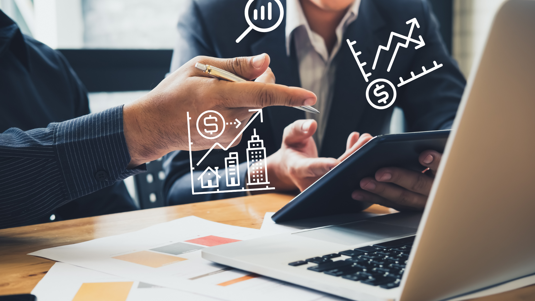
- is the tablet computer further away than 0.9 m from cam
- Nope.
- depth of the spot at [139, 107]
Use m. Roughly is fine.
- About 0.77 m.
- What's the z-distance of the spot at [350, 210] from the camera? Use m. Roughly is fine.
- Around 0.85 m.
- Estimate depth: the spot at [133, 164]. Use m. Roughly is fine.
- Depth: 0.82 m.
